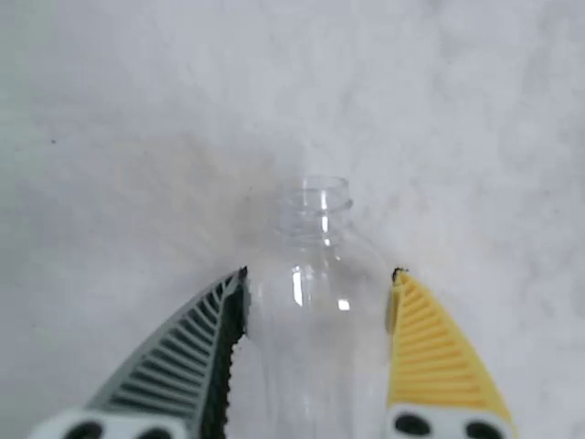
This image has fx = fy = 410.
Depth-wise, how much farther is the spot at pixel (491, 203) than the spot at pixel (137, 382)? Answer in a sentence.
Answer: I'd say 49 mm.
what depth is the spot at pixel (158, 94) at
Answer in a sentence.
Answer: It's 124 mm away.
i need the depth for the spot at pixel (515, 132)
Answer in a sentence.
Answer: It's 124 mm away.
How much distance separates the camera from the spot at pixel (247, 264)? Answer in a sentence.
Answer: It's 137 mm away.
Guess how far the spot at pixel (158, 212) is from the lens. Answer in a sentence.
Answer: That's 134 mm.
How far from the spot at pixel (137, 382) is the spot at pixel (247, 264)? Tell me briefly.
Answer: Roughly 61 mm in a straight line.
